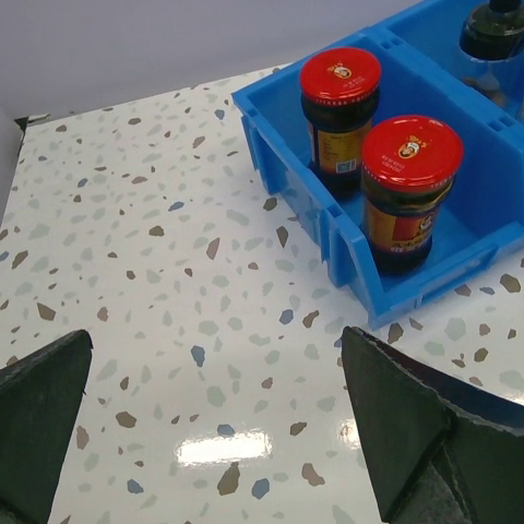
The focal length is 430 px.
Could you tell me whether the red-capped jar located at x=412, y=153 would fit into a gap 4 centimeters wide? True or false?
False.
